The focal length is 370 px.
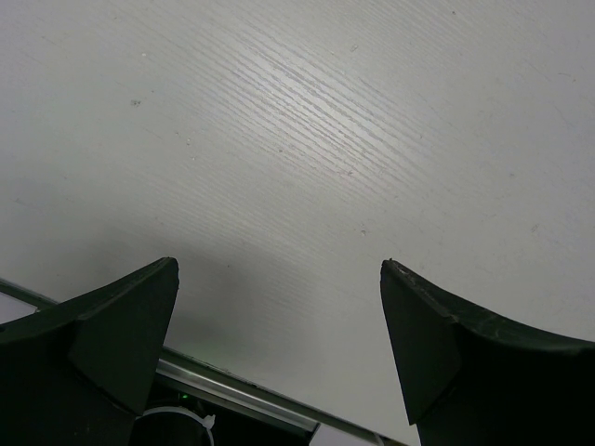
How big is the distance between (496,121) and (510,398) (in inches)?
10.05

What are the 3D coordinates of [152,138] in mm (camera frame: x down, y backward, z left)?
(-54, -225, 85)

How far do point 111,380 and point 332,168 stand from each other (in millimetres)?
188

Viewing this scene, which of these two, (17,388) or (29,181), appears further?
(29,181)

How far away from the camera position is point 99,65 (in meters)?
0.21

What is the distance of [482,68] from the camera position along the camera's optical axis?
0.26 meters

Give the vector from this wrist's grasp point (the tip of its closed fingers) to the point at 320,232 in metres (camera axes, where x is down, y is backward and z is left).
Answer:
(-0.012, -0.104, -0.026)

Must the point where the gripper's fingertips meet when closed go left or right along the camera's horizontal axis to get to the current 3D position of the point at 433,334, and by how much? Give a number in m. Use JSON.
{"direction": "right", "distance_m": 0.042}

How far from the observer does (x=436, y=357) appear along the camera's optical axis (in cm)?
9.2

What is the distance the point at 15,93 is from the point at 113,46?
0.06 m

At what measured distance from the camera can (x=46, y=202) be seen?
220mm

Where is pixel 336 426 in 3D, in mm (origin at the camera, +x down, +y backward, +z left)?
(154, -280, -35)

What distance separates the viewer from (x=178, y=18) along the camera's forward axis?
0.22 m

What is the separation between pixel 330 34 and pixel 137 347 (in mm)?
215

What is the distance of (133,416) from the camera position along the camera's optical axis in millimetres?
110

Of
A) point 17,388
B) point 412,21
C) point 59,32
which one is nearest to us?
point 17,388

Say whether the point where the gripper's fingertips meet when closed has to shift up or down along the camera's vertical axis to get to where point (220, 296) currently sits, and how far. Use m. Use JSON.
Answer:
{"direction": "down", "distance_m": 0.031}

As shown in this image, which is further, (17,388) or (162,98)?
(162,98)

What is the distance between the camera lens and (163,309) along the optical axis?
0.13m

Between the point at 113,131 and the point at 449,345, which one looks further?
the point at 113,131

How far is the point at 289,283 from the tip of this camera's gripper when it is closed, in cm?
10.9

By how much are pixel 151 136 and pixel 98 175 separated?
0.04 metres

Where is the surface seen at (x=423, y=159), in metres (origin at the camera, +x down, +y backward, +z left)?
(-0.048, -0.259, -0.094)

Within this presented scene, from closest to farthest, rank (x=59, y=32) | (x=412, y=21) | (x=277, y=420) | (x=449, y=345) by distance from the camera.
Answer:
(x=449, y=345), (x=59, y=32), (x=412, y=21), (x=277, y=420)

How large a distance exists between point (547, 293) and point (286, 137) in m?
0.25

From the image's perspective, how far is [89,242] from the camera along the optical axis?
228 millimetres

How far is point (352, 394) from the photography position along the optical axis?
0.28 metres
